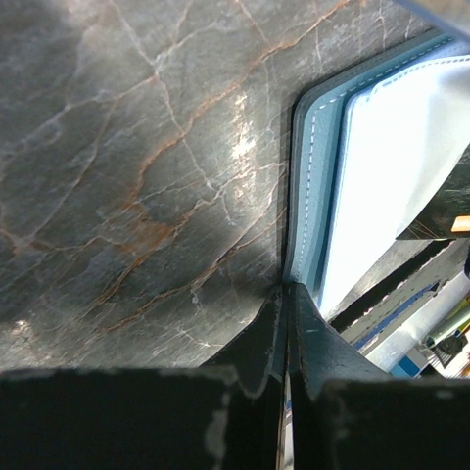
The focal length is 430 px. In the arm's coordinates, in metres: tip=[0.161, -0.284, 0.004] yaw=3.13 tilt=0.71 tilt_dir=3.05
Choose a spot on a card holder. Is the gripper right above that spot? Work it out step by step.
Card holder: pixel (391, 166)
Going straight down, the gripper lands at: (285, 285)
Offset right in the image: about 0.034 m
Offset up in the image: about 0.043 m
Image right, in the arm's axes = (cos(yaw), sin(yaw)) = (cos(3.13), sin(3.13)) = (-1.000, 0.012)
Image up, in the arm's axes = (-sin(yaw), cos(yaw)) = (-0.012, -1.000)
Move = offset right * image right + offset up * image up = 0.034 * (-1.000, 0.012) + 0.043 * (-0.012, -1.000) = (-0.035, -0.043) m
Goal = tip + move = (0.161, -0.284) + (-0.035, -0.043) = (0.126, -0.327) m
Length of the move = sqrt((-0.035)^2 + (-0.043)^2) = 0.055 m
Lined up (within 0.02 m)? 0.055 >= 0.02, so no
